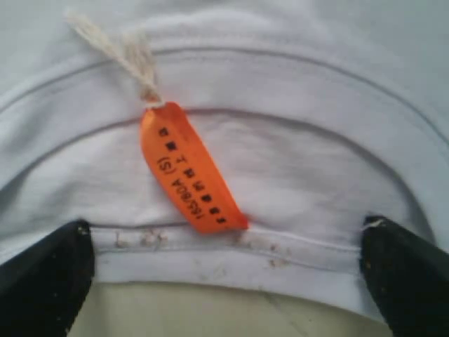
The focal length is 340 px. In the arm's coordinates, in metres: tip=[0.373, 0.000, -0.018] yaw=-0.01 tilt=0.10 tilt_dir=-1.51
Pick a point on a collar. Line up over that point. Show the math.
Collar: pixel (280, 264)
Spot straight below the gripper: (227, 243)
Offset right in the image ≈ 0.019 m
Offset up in the image ≈ -0.009 m
Image right, in the arm's axes = (cos(yaw), sin(yaw)) = (cos(-0.01), sin(-0.01)) = (1.000, -0.010)
Image up, in the arm's axes = (-sin(yaw), cos(yaw)) = (0.010, 1.000)
Move = offset right × image right + offset up × image up = 0.019 × (1.000, -0.010) + (-0.009) × (0.010, 1.000) = (0.019, -0.009) m
New position = tip + move = (0.373, 0.000) + (0.019, -0.009) = (0.392, -0.009) m
Length of the move = √(0.019² + (-0.009)²) = 0.021 m
Lined up before the move (within 0.02 m)? 0.021 ≥ 0.02, so no
